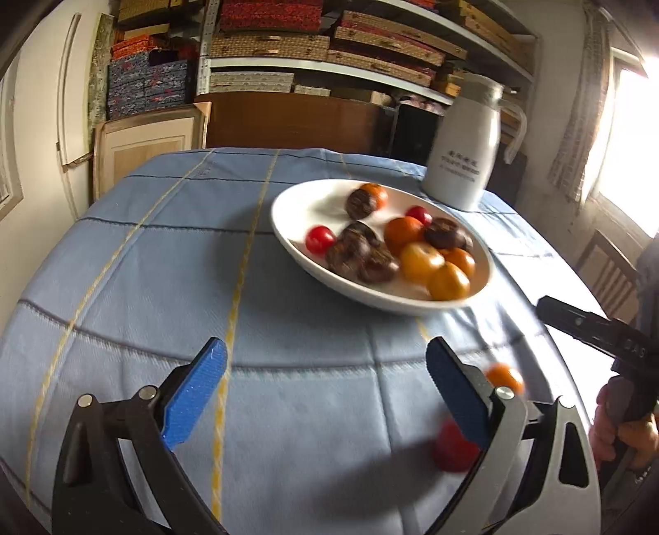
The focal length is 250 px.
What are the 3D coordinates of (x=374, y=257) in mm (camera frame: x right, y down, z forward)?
(41, -12, 215)

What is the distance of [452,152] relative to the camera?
1.367 ft

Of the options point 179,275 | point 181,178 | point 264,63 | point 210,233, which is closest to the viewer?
point 179,275

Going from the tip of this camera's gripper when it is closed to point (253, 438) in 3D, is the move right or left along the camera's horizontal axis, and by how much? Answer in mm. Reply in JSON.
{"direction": "left", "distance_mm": 42}

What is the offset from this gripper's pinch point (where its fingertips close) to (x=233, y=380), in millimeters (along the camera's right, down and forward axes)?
(-60, 37, 18)

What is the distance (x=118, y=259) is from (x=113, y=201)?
173 mm

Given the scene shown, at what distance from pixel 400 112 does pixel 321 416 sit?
1.232 metres

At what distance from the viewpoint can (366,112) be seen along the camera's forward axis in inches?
40.68

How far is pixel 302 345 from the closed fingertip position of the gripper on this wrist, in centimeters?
5.5

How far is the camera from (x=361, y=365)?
0.173 metres

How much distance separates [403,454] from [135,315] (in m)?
0.225

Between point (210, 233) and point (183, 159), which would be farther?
point (183, 159)

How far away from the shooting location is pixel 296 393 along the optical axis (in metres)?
0.150

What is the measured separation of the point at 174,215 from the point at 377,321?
10.99 inches

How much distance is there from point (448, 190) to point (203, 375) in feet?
1.707

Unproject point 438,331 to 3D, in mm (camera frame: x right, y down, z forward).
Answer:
(100, 54, 207)

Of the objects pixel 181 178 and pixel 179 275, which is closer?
pixel 179 275

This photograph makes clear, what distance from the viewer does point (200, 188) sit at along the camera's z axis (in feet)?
1.163

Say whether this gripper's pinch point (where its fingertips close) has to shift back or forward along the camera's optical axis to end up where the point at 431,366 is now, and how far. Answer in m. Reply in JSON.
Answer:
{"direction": "back", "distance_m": 0.031}

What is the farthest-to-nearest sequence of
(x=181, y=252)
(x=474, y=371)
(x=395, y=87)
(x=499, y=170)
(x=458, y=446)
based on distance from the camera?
(x=499, y=170) → (x=395, y=87) → (x=181, y=252) → (x=458, y=446) → (x=474, y=371)

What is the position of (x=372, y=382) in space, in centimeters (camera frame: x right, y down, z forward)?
(3.2, 7.8, 16.3)

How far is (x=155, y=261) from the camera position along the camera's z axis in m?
0.217

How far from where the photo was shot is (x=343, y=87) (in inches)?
40.69

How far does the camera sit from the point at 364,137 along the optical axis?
110.6cm

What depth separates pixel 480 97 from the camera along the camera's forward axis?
1.112 ft

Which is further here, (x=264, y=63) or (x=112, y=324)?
(x=264, y=63)

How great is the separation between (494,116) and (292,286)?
510mm
